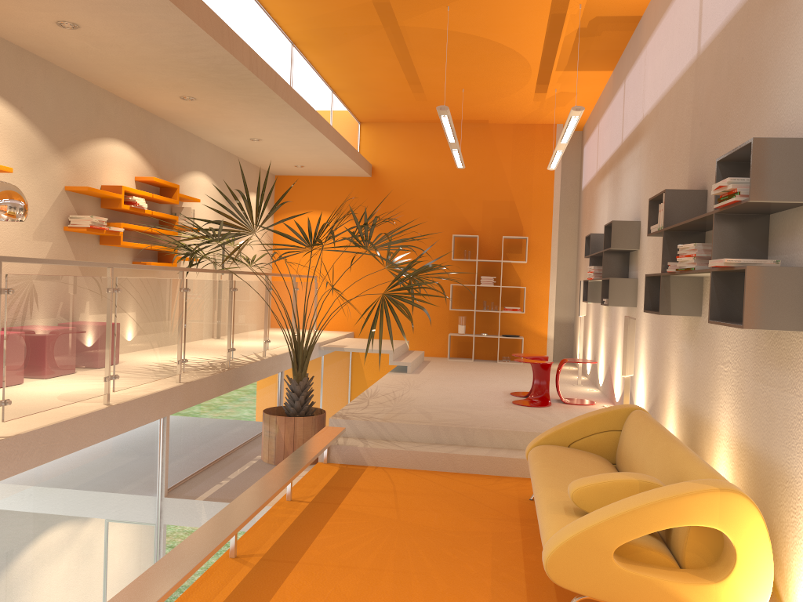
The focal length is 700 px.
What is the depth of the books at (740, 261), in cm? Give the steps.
Edges: (709, 262), (780, 262)
Actual span ≈ 31.8 cm
Span in the image = 780 - 709 = 71 px
Distance = focal length · actual span / span in the image = 700 · 31.8 / 71 = 313.5 cm
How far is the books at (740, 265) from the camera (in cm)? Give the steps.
Edges: (708, 264), (780, 264)
Actual span ≈ 31.9 cm
Span in the image = 780 - 708 = 72 px
Distance = focal length · actual span / span in the image = 700 · 31.9 / 72 = 310.1 cm
